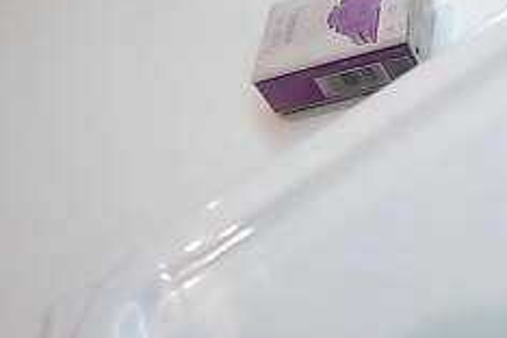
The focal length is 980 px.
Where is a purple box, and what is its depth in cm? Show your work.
Location: (339, 44)
Edge pixels: (256, 66), (432, 18)
Size in pixels = sqrt((432 - 256)**2 + (66 - 18)**2) = 182 px
Real size ~ 8.0 cm
Distance from the camera = focal length * real size / size in pixels = 980 * 8.0 / 182 = 43.1 cm
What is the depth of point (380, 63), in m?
0.417
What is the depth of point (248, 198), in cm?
39.3
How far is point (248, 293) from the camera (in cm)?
35.9
